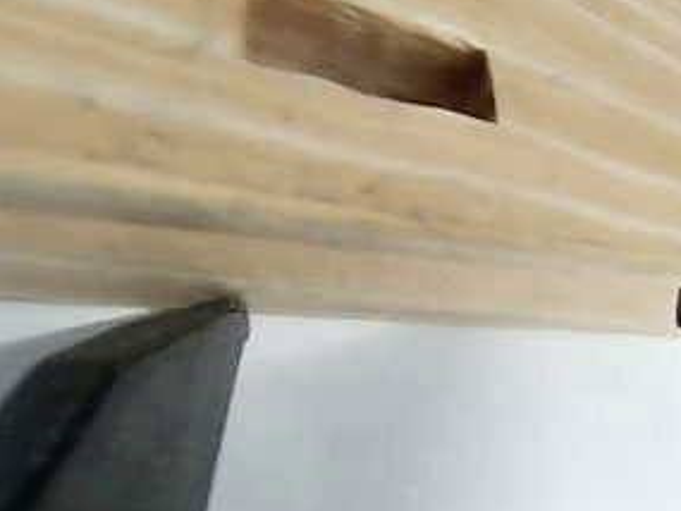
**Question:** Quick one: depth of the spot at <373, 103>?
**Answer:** 9.2 cm

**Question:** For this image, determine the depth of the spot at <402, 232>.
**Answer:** 8.7 cm

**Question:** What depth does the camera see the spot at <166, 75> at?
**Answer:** 8.5 cm

